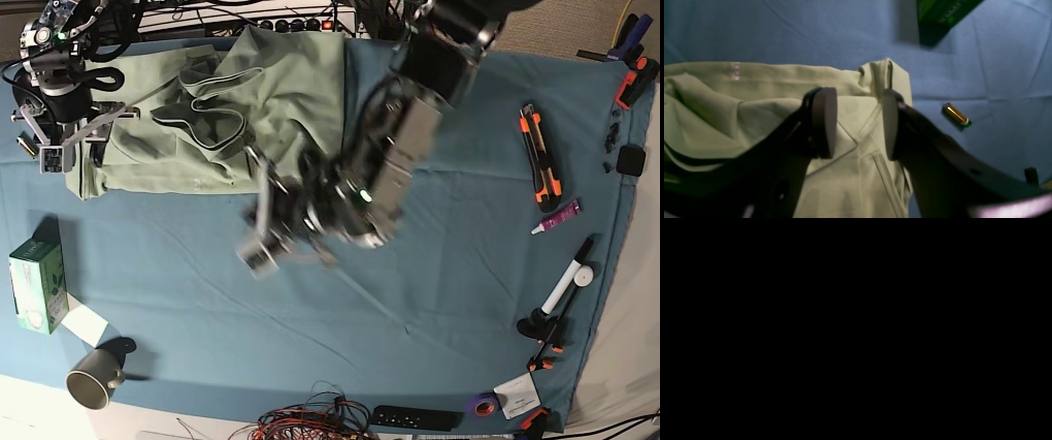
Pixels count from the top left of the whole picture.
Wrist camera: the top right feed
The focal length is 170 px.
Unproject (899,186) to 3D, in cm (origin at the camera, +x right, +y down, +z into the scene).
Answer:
(5.4, 10.0, 21.3)

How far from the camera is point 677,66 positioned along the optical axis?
0.181 metres

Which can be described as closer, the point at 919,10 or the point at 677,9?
the point at 677,9

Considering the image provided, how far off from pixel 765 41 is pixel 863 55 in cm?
13.3

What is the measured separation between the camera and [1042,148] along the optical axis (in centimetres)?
29.8

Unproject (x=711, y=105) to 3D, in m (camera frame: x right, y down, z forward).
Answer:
(-0.152, -0.004, 0.170)

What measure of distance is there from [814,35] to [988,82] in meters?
0.307

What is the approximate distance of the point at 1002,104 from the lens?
0.295 m

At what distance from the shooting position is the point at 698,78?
18.5 cm

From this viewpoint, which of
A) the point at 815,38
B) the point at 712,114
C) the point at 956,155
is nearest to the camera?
the point at 956,155

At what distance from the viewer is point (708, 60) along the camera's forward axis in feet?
0.642

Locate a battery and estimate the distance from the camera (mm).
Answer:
(957, 114), 259 mm

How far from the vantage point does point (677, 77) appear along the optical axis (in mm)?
173

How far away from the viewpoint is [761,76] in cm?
20.1

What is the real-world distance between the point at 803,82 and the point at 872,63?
9.8 centimetres

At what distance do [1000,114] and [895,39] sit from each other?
22.7 centimetres

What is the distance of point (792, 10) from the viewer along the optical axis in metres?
0.234

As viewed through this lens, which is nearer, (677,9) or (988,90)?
(677,9)
